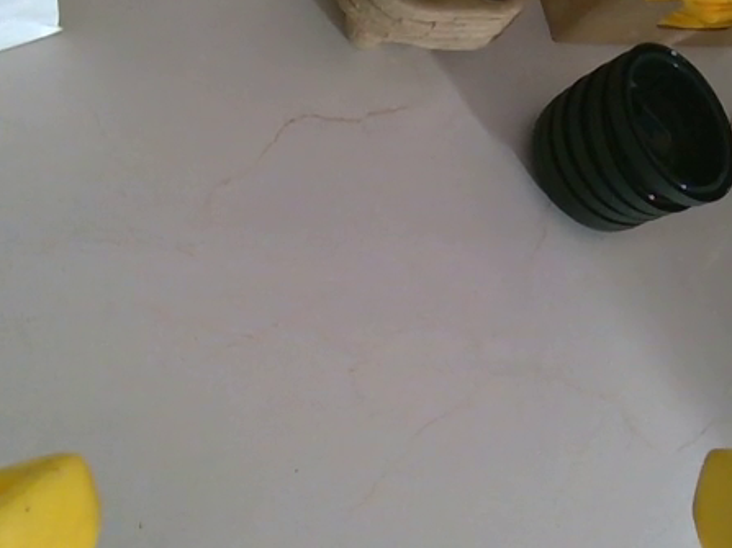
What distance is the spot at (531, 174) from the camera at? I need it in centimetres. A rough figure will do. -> roughly 38 centimetres
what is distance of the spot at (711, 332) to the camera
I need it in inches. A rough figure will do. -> roughly 16 inches
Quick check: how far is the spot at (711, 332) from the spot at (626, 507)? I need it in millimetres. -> roughly 131 millimetres
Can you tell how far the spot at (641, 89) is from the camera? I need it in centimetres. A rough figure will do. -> roughly 35 centimetres
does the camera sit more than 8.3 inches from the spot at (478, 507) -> yep
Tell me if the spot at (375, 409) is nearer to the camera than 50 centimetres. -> yep
